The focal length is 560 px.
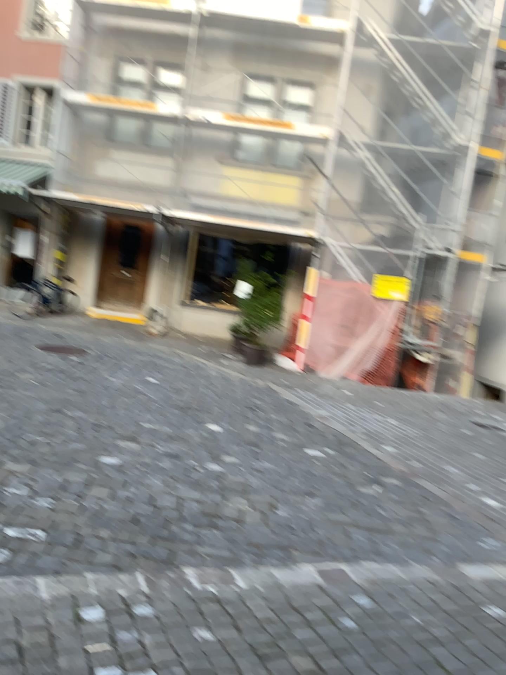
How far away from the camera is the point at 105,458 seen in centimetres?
412

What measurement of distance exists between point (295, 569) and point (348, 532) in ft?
2.41

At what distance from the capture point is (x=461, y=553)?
356 cm

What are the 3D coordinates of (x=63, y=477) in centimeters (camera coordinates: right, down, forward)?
(-124, 96, 366)

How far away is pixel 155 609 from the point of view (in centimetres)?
241

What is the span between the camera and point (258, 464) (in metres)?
4.67

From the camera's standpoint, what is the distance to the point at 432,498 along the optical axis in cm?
455

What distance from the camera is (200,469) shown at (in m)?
4.29

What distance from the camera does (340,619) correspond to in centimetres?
259

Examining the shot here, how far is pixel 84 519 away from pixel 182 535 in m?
0.55

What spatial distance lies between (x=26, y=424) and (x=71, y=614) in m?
2.56

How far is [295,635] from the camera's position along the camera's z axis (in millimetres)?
2406

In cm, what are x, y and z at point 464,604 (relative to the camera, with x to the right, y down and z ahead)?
(110, 143, 291)

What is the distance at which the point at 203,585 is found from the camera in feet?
8.76

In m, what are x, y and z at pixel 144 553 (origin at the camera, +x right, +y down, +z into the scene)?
(-0.55, 1.15, 2.88)
